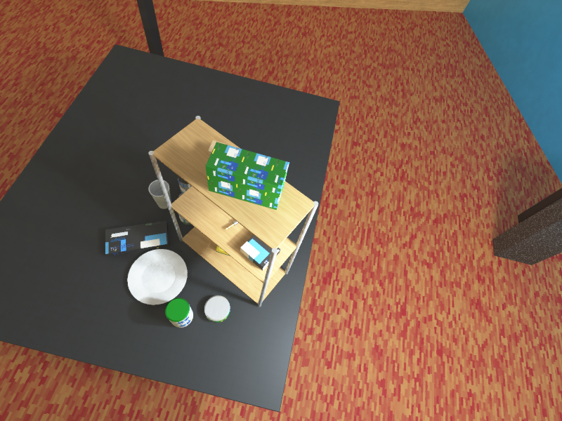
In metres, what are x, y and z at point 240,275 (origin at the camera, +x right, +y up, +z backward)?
(-0.146, -0.235, -1.240)

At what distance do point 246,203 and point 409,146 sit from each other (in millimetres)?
2262

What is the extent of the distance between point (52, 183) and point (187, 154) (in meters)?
0.828

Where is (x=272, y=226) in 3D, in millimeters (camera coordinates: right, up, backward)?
(-18, -37, -765)

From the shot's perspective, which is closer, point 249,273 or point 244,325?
point 244,325

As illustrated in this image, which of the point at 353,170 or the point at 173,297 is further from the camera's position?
the point at 353,170

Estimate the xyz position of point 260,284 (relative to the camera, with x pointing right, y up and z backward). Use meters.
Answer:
(-0.072, -0.266, -1.234)

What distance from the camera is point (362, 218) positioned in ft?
7.706

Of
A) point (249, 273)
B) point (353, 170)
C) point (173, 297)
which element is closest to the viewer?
point (173, 297)

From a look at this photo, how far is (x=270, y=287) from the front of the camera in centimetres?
123.3

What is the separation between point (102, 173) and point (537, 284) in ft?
8.700

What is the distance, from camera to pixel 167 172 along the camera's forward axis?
1411 millimetres

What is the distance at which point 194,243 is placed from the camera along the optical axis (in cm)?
127.7

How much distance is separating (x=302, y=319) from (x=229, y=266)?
2.964 feet

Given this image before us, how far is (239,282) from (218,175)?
60.9 centimetres

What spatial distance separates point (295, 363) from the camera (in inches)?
73.63

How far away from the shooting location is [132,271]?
1193 mm

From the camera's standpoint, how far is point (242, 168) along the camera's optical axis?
2.324ft

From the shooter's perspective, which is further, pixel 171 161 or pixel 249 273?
pixel 249 273

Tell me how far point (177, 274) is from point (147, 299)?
0.415 feet

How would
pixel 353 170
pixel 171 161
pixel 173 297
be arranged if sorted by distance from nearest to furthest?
pixel 171 161, pixel 173 297, pixel 353 170

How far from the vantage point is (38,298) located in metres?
1.129

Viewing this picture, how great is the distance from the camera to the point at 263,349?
1138mm
